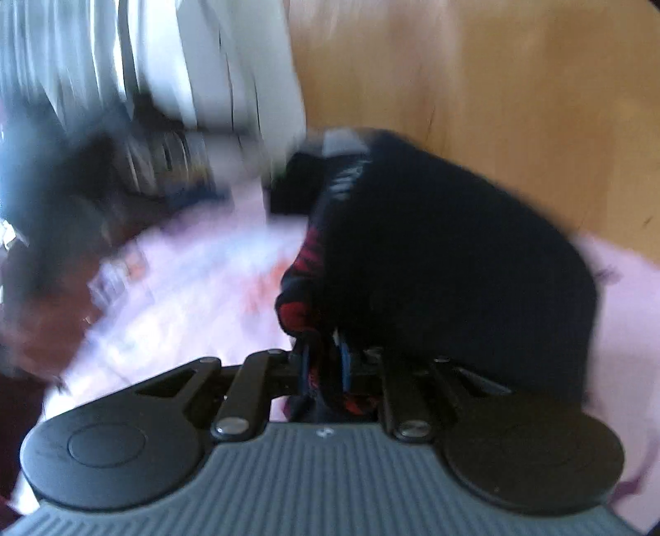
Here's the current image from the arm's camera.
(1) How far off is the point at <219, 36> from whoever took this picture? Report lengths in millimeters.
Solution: The camera is 489 millimeters from the point at <219, 36>.
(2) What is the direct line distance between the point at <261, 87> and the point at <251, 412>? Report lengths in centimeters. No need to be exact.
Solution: Somewhere around 65 centimeters.
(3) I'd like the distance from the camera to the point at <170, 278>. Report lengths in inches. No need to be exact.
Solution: Looks like 13 inches.
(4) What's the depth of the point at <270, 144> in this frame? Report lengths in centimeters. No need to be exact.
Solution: Roughly 62 centimeters from the viewpoint.
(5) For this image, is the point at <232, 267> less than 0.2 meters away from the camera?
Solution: no
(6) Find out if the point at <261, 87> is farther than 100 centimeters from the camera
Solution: no
